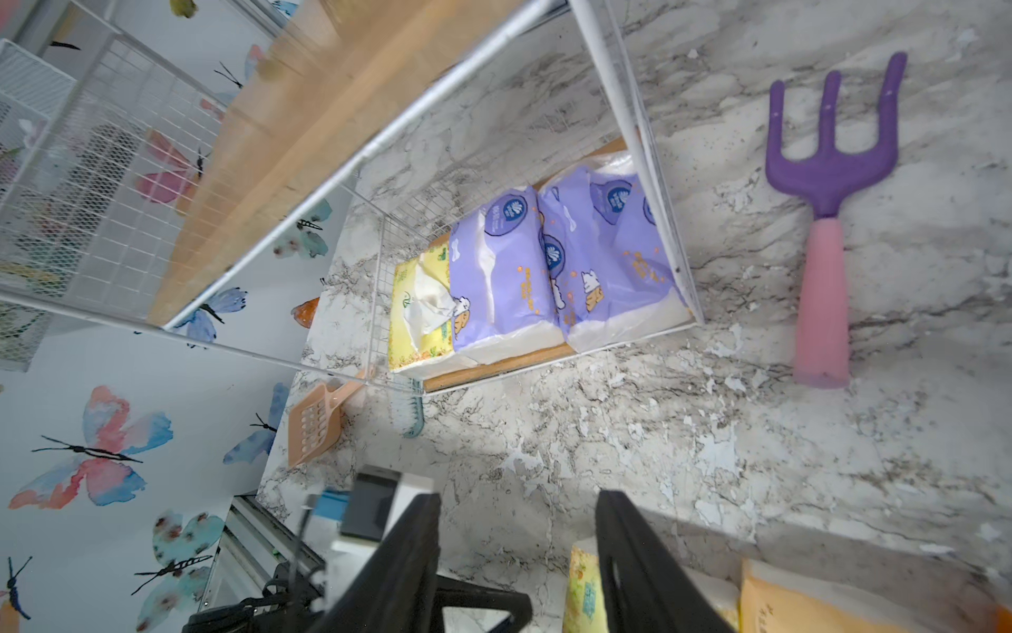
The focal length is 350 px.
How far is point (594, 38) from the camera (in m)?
0.093
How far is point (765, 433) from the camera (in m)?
0.234
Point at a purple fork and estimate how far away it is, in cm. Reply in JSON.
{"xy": [830, 174], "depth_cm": 24.7}
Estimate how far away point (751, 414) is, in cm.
24.1
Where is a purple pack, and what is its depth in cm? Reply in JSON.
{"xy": [504, 313], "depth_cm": 29.3}
